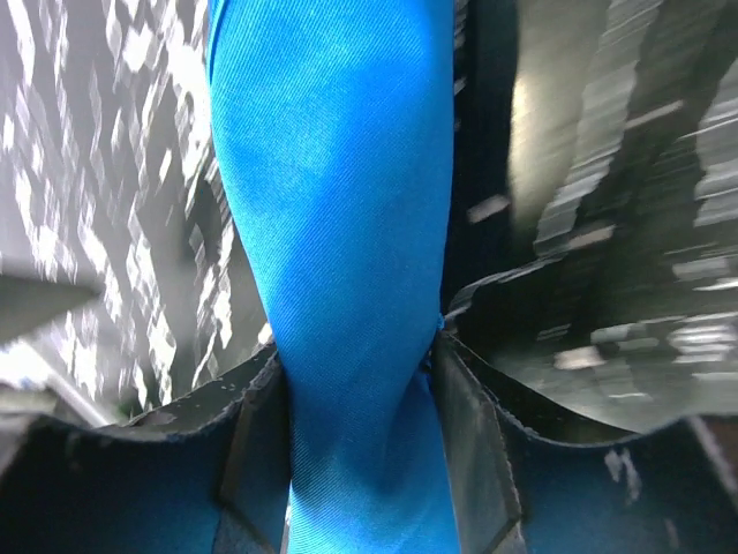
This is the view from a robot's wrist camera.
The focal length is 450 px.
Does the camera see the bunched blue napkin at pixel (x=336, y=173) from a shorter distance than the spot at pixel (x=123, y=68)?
Yep
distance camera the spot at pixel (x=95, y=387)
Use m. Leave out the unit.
0.384
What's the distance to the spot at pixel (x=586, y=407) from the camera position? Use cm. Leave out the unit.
12.9
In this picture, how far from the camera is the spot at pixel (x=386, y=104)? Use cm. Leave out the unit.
9.7
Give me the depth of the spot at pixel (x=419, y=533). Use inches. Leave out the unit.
4.9
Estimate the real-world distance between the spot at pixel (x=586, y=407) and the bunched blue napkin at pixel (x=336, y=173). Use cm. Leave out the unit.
9.6
